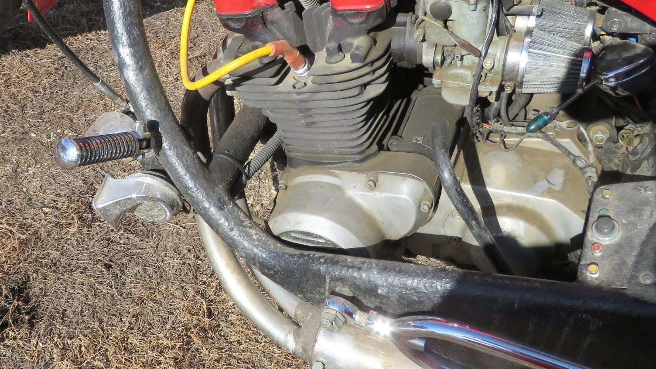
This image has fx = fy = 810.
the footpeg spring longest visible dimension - 4.6 in
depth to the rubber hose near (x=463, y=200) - 41.3 in
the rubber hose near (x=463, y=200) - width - 0.9 in
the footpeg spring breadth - 1.3 in
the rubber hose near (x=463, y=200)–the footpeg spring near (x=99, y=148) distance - 18.3 in
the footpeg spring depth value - 39.3 in
